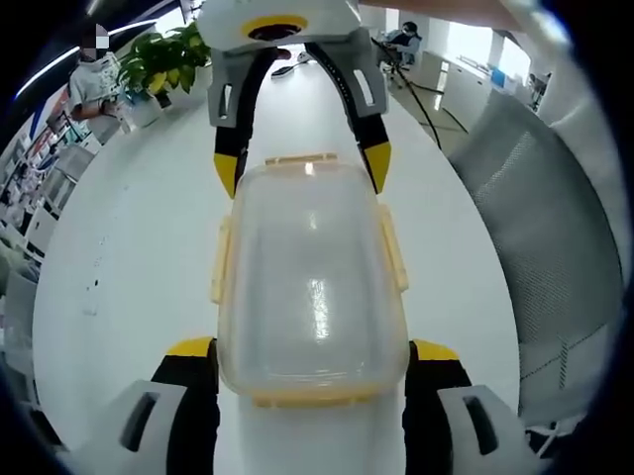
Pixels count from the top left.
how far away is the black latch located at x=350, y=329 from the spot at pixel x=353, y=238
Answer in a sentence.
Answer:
I can't find the black latch in this picture.
For this photo, is the yellow latch located at x=317, y=396 or the spot at pixel x=466, y=192 closer to the camera? Answer in a sentence.
Answer:
The yellow latch located at x=317, y=396 is the nearer one.
What's the depth of the spot at pixel x=410, y=213 in this frame? Tell me briefly.
Answer:
Around 0.23m.
